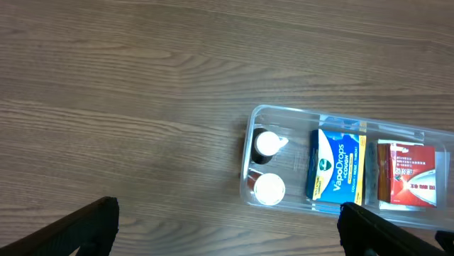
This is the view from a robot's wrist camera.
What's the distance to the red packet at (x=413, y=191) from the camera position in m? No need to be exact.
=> 0.32
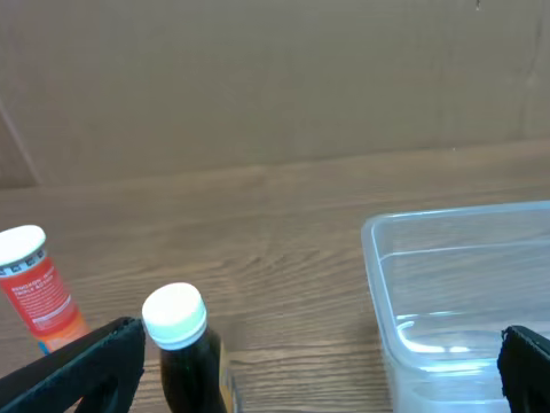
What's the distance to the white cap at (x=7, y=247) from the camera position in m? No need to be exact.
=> 0.20
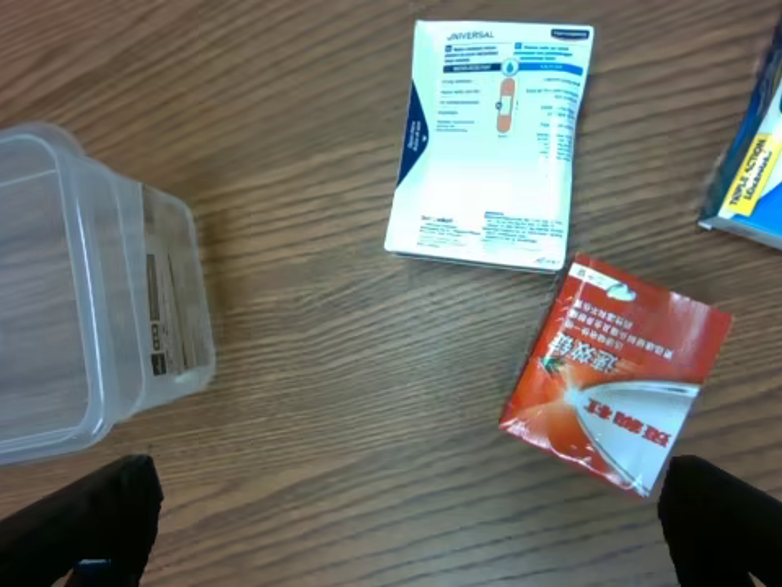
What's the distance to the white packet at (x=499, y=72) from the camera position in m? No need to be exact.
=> 0.23
